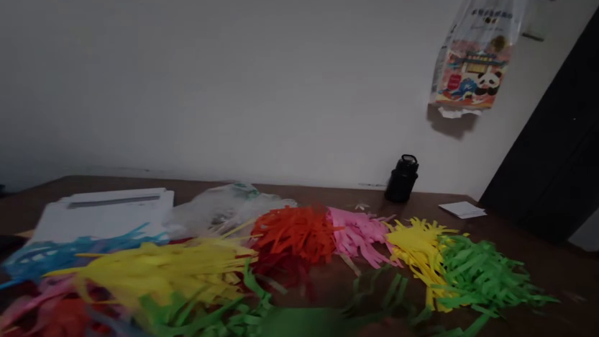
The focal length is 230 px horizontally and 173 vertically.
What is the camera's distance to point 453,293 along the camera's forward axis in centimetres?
29.8

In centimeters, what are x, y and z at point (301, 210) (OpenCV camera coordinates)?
(0.4, 12.3, 52.0)

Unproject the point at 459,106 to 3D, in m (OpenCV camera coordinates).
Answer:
(0.463, -0.254, 0.605)

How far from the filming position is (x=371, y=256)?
421 millimetres

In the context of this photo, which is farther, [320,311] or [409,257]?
[409,257]

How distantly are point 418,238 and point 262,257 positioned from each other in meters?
0.333

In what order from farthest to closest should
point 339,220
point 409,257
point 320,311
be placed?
point 339,220 > point 409,257 > point 320,311

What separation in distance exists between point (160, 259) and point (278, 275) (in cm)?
15.9

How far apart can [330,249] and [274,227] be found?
0.122m

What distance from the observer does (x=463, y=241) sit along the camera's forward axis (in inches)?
15.05

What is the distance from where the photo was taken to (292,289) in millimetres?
355

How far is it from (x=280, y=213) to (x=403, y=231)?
0.297 meters

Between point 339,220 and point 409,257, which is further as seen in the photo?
point 339,220

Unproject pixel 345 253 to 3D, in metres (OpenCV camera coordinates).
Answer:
(0.086, 0.223, 0.429)

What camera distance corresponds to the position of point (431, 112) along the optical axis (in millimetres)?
668

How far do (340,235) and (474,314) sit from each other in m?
0.297

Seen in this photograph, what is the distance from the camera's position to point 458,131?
714mm

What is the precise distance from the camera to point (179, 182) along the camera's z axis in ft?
3.950

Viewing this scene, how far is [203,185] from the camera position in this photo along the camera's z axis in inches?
42.65

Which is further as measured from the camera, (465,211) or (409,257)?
(465,211)

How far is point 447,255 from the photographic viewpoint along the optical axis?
37.8cm

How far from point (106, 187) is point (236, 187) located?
7.710 feet

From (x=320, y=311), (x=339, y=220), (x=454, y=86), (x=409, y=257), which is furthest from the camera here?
(x=454, y=86)
